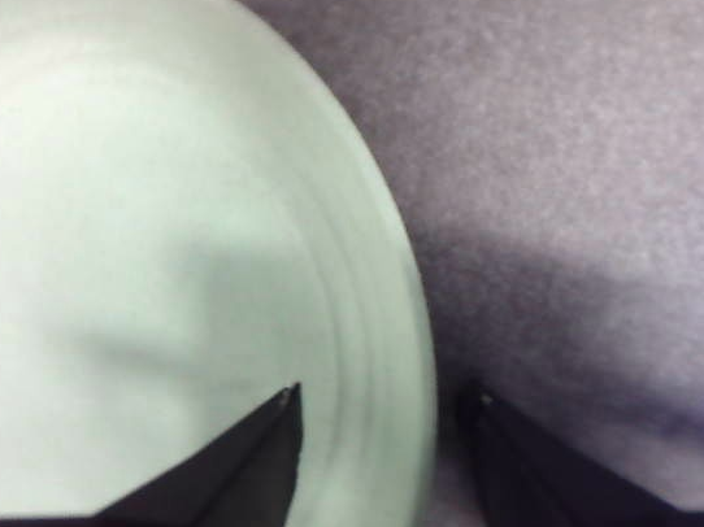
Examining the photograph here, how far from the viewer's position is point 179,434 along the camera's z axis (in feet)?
0.514

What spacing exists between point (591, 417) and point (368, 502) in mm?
52

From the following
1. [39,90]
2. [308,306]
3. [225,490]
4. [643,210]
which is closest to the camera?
[225,490]

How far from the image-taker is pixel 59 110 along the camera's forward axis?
163mm

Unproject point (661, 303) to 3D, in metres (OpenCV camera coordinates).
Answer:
(0.063, 0.008, 0.117)

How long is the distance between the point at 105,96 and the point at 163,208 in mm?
33

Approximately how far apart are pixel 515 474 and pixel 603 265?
0.050 metres

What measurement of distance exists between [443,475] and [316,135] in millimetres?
84

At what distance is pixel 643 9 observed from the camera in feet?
0.380

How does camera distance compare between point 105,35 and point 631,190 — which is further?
point 105,35

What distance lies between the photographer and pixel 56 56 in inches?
6.32

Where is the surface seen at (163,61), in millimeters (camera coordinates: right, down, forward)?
(-46, -49, 149)

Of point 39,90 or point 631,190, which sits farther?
point 39,90

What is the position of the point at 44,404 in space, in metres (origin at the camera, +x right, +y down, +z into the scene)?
(-0.086, 0.040, 0.170)

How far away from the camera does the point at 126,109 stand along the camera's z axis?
156mm

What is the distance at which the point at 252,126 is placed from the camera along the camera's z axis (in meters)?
0.141

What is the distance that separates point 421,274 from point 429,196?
0.018m

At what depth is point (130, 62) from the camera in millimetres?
153

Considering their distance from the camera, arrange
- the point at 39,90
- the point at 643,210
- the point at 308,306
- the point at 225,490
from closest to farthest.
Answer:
the point at 225,490
the point at 643,210
the point at 308,306
the point at 39,90

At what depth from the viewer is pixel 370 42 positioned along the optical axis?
0.448 feet

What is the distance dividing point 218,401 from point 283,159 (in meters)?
0.063

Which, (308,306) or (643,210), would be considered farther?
(308,306)

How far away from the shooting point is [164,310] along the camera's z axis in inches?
6.10
